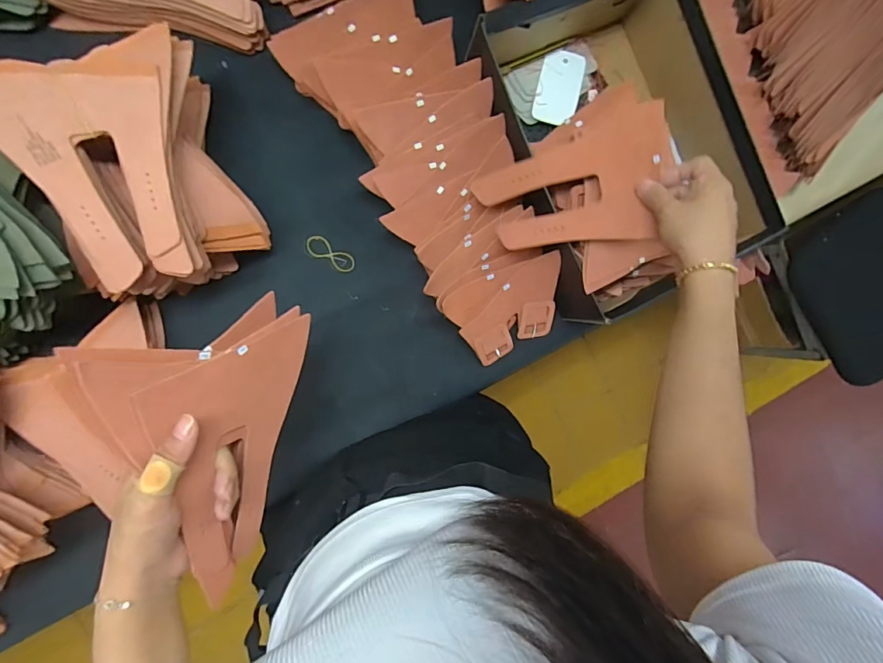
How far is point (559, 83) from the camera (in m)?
0.56
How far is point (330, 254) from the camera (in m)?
0.54
